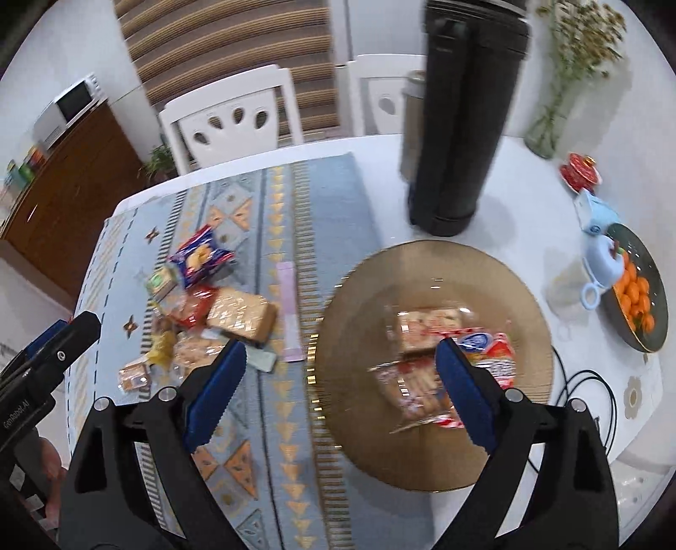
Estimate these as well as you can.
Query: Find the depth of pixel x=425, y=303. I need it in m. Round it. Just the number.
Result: 0.31
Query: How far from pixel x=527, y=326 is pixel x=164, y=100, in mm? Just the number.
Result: 2131
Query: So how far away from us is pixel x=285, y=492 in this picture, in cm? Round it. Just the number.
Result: 22
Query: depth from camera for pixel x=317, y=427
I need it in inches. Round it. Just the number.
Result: 10
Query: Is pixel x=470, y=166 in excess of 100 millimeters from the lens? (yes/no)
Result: Yes
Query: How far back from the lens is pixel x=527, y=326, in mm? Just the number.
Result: 247
